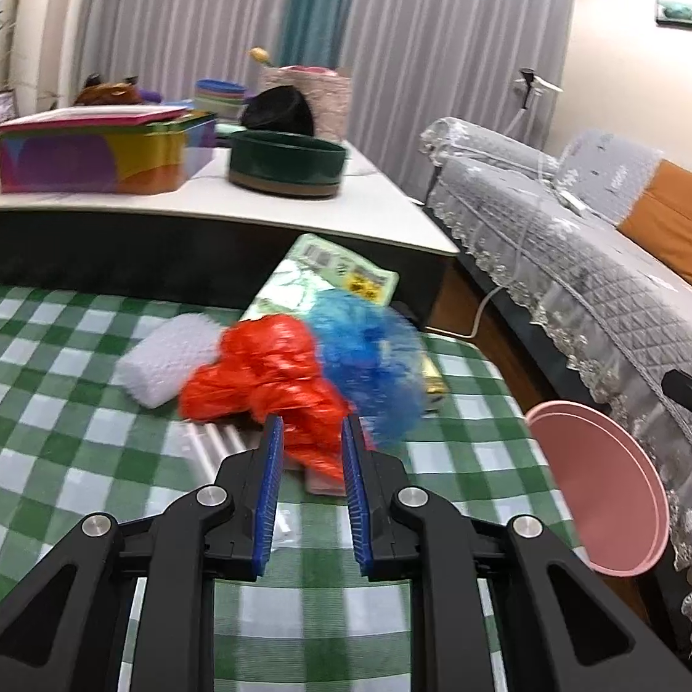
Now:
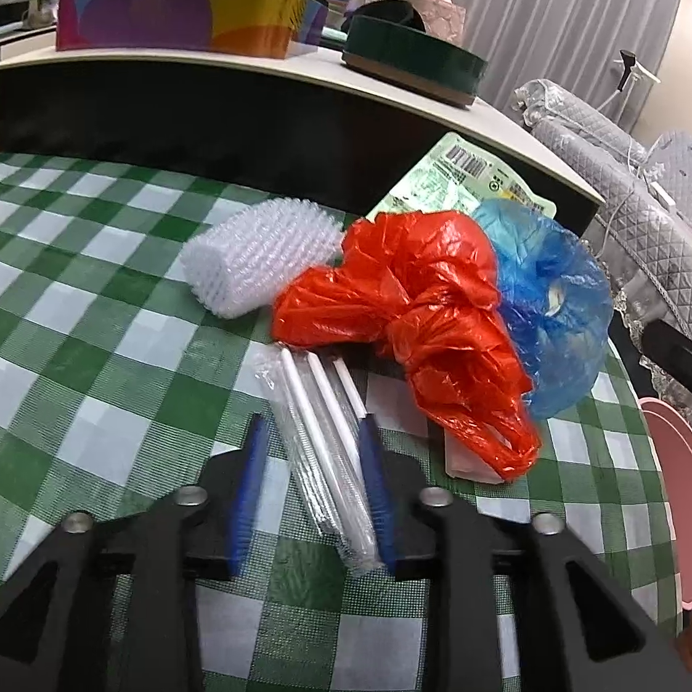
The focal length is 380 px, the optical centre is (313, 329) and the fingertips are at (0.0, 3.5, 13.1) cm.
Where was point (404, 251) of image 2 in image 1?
[248, 350]
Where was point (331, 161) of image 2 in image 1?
[220, 272]
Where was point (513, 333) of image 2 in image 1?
[353, 386]
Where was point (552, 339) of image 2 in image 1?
[387, 384]
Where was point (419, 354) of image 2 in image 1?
[268, 415]
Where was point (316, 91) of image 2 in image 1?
[198, 222]
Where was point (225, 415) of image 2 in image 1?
[158, 469]
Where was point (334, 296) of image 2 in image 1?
[215, 385]
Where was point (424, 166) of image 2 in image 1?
[283, 268]
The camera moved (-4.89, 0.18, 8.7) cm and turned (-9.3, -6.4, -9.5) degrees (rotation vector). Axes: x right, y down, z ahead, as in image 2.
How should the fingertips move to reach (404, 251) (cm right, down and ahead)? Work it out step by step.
In image 1: (248, 350)
Lens distortion: small
Without the rotation = (248, 350) rotated by (9.3, 6.4, 9.5) degrees = (293, 281)
Shift in x = 293 − 404 = -111 px
Pixels from centre = 293 − 313 = -20 px
Depth = (focal length × move right − pixels from centre × move ahead) / shift = (380 × (-4.89) − (-20) × 8.7) / (-111) = (-1858.2 − (-174)) / (-111) = -1684.2 / (-111) = 15.2 cm
Right of the camera ≈ 3.8 cm
Down from the camera ≈ -3.2 cm
From the fingertips = (right, down, depth) − fingertips = (3.8, -3.2, 15.2) − (0.0, 3.5, 13.1) = (3.8, -6.7, 2.1) cm
Would the fingertips close on that exact spot? no
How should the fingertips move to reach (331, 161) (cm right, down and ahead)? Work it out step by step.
In image 1: (220, 272)
Lens distortion: too large to triangulate
Depth ≈ 25.9 cm
Right of the camera ≈ 1.3 cm
Down from the camera ≈ -12.3 cm
From the fingertips = (right, down, depth) − fingertips = (1.3, -12.3, 25.9) − (0.0, 3.5, 13.1) = (1.3, -15.8, 12.8) cm
Would the fingertips close on that exact spot? no
